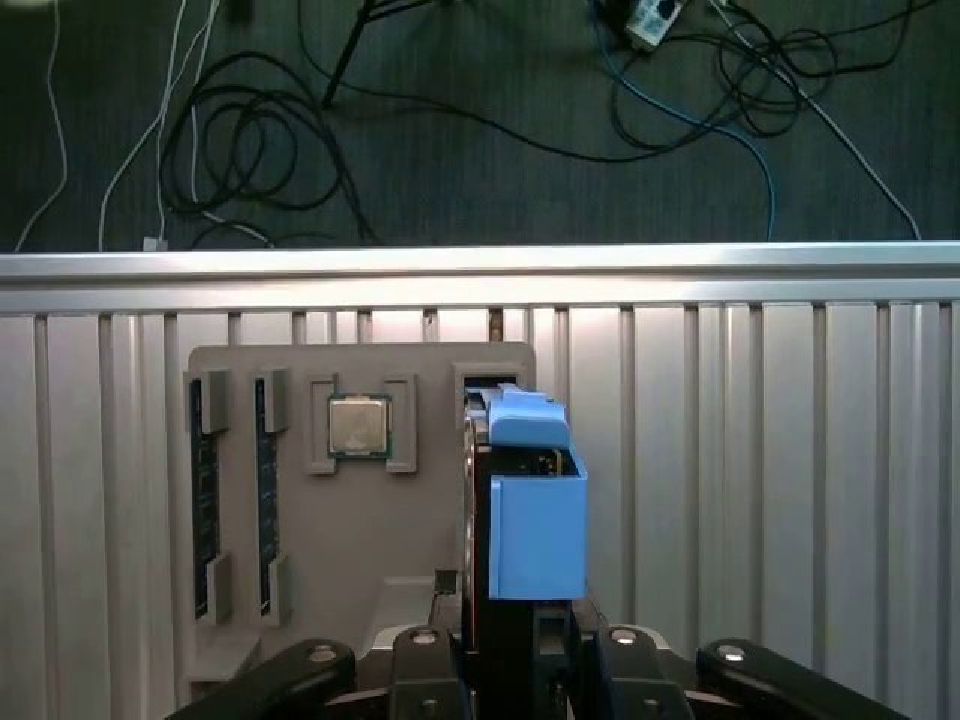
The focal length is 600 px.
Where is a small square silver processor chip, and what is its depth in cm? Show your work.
Location: (357, 416)
Edges: (359, 395), (359, 456)
Apparent size = 456 − 395 = 61 px
True size ≈ 3.6 cm
Distance from the camera = focal length × true size / apparent size = 600 × 3.6 / 61 = 35.4 cm
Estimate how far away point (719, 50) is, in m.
1.197
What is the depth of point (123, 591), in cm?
36.6
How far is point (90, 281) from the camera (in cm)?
36.1
